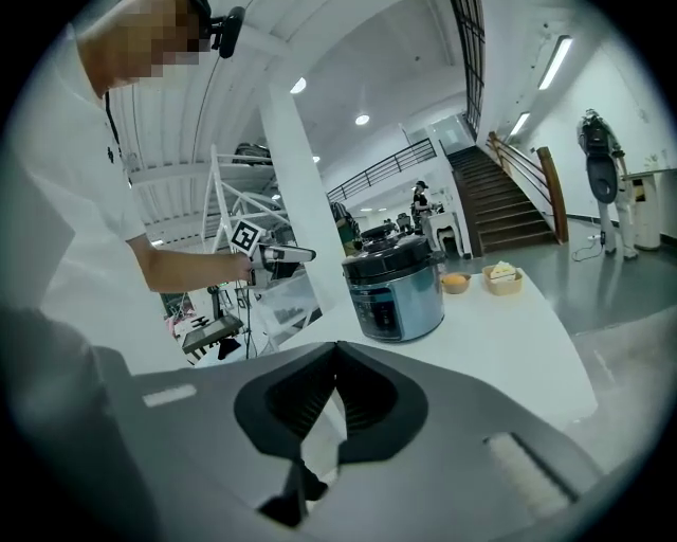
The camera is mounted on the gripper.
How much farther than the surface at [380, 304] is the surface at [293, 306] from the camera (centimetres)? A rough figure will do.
91 cm
